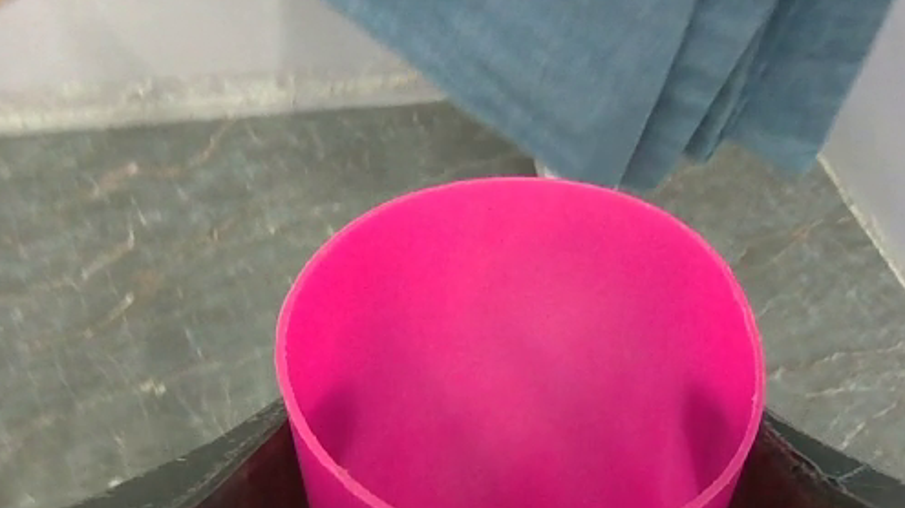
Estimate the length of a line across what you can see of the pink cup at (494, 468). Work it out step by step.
Actual size ≈ 5.9 cm
Opposite edges: (302, 468), (739, 468)
Size in the image = 739 − 302 = 437 px
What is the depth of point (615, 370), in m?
0.15
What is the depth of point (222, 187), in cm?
45.5
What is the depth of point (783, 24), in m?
0.22
